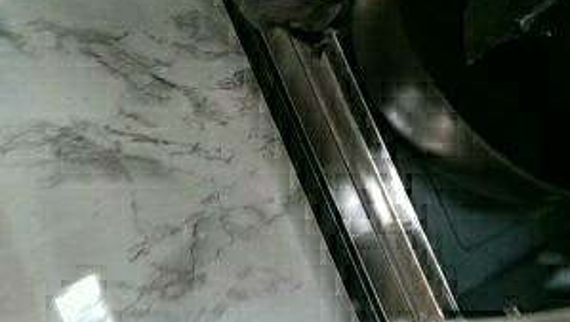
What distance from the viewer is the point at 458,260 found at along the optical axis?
265 mm

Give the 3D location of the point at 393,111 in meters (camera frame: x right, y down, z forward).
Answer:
(0.044, -0.020, 0.238)

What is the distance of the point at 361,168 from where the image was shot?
24.3cm

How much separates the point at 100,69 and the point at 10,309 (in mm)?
103

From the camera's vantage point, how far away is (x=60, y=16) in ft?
0.832

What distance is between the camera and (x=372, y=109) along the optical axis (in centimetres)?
24.5

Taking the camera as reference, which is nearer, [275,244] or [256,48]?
[256,48]

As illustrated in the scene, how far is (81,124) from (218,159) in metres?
0.060

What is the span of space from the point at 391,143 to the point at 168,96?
10.1 centimetres

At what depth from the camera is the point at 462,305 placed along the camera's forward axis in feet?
0.801

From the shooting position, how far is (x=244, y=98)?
28.0 cm

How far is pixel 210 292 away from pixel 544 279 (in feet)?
0.439

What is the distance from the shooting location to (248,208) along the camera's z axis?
266mm

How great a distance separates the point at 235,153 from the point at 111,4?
0.087 m

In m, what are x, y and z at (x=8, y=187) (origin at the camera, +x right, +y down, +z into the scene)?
(-0.107, 0.010, 0.229)

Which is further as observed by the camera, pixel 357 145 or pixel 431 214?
pixel 431 214

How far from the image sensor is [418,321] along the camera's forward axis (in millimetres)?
240

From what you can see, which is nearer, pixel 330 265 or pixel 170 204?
pixel 170 204

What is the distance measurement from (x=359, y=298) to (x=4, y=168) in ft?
0.489

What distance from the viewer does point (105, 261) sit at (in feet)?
0.775

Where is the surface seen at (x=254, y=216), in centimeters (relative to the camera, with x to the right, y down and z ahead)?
(-1.4, 2.5, 26.7)
